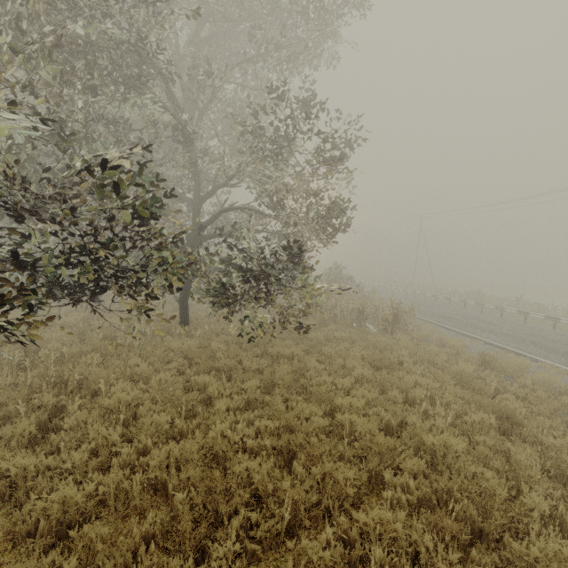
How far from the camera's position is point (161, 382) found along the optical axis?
6891 millimetres

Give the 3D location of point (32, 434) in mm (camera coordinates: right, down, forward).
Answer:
(-4149, 2481, 4684)

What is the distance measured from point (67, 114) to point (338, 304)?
1285 centimetres

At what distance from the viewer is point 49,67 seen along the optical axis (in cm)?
436

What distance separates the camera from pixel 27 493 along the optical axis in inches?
156

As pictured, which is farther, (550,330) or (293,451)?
(550,330)

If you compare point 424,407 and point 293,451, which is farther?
point 424,407

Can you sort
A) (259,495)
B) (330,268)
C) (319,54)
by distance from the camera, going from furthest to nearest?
1. (330,268)
2. (319,54)
3. (259,495)

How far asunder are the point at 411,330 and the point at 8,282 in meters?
16.3

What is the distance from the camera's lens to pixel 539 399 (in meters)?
6.98

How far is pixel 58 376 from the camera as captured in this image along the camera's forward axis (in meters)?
6.91

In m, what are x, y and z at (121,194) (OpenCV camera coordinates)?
(-2.13, -1.17, 3.71)

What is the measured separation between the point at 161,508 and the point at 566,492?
19.3 ft

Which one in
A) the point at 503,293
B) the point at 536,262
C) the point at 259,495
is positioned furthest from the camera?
the point at 536,262

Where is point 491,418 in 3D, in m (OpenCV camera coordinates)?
(4.37, 2.84, 5.99)

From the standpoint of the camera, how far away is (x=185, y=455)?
4.42 m

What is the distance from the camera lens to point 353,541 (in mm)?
3439

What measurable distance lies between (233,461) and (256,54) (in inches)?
509

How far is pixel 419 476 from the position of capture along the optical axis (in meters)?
4.62

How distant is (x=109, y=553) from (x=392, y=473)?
152 inches

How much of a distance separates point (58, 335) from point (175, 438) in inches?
294

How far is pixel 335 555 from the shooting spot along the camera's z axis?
3146 millimetres
